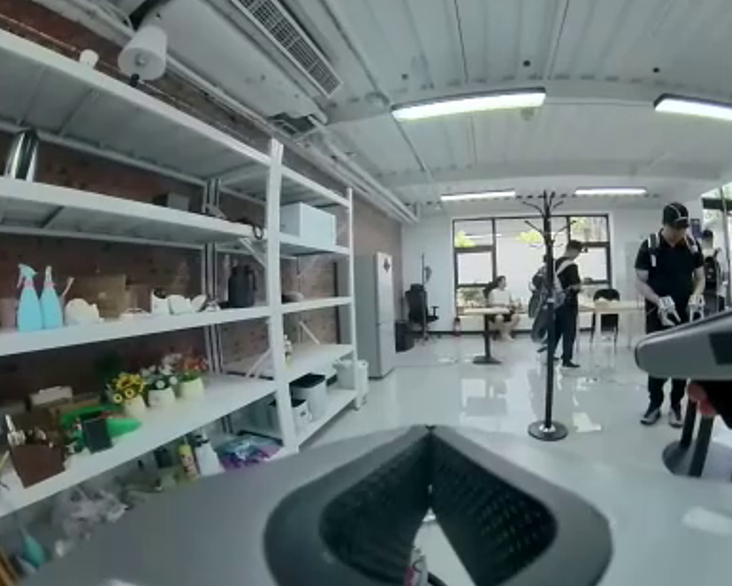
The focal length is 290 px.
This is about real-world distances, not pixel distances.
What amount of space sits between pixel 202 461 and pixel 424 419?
1573 millimetres

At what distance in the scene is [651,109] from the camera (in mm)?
1677

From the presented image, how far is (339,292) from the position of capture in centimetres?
346.1

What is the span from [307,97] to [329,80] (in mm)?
222

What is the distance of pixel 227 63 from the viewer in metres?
1.499

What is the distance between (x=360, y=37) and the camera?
1.636m

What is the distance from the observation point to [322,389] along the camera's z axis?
1928mm

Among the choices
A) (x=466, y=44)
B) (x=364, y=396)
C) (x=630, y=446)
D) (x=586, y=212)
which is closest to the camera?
(x=630, y=446)

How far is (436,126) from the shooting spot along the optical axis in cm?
283.6

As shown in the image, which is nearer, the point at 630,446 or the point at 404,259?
the point at 630,446

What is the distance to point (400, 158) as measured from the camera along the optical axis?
3.747m

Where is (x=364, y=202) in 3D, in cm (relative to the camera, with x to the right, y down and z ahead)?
(-5.7, -137.7, 432.9)

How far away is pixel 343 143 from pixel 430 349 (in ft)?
11.098

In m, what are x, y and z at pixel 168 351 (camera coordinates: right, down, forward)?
(-1.166, 0.327, 1.582)

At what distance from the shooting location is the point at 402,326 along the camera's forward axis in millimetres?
4753

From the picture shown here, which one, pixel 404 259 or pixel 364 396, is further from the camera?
pixel 404 259

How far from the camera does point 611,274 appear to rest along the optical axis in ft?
14.335

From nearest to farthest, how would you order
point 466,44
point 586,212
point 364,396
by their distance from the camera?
point 466,44
point 364,396
point 586,212

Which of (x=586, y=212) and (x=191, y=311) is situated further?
(x=586, y=212)

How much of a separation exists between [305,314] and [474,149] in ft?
9.386

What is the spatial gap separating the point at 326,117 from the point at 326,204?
860 millimetres

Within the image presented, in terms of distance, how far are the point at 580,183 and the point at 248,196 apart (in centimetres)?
470.1

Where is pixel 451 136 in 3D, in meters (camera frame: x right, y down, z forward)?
(0.926, -1.845, 2.993)
